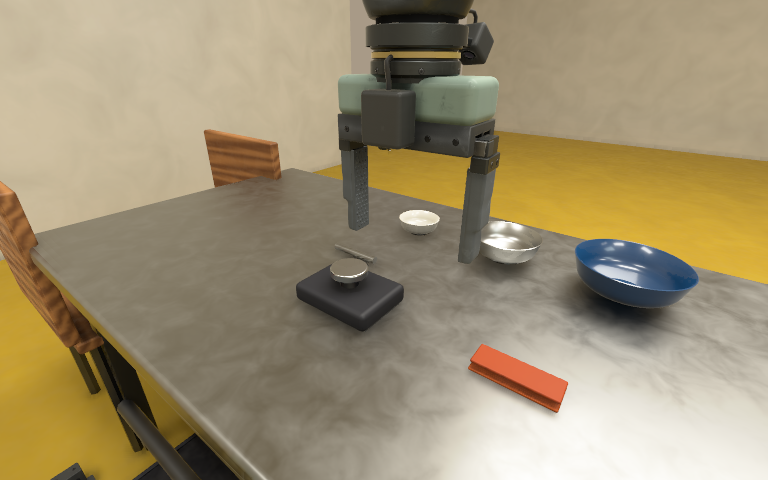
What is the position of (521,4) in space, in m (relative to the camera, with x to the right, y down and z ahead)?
(2.314, -3.964, 6.124)

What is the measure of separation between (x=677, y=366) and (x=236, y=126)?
355.1 cm

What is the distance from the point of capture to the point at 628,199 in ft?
11.532

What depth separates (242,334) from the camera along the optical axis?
0.571 m

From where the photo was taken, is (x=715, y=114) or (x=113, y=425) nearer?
(x=113, y=425)

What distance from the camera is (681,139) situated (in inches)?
216.19

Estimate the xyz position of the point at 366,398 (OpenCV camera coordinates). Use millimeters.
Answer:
(-22, 202, 465)

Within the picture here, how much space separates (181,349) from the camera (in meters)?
0.540

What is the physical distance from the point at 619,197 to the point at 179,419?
3.935m

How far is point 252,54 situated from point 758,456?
380.6 centimetres

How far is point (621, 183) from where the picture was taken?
3.993 metres

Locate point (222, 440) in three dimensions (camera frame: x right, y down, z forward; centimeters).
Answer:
(-18.4, 22.8, 41.4)

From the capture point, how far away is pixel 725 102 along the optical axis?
5.075 m

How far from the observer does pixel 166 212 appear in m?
1.025

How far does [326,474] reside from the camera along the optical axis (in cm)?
37.8

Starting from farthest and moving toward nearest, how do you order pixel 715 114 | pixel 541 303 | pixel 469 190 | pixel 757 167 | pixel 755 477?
pixel 715 114 → pixel 757 167 → pixel 541 303 → pixel 755 477 → pixel 469 190

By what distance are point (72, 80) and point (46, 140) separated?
1.383 ft

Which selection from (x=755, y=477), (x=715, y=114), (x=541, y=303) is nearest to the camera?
(x=755, y=477)

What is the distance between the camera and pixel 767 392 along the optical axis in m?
0.481

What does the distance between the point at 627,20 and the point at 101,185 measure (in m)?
6.910

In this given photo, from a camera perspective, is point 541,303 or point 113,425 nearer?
point 541,303

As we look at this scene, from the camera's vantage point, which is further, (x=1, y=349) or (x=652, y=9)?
(x=652, y=9)

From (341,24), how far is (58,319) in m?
4.040
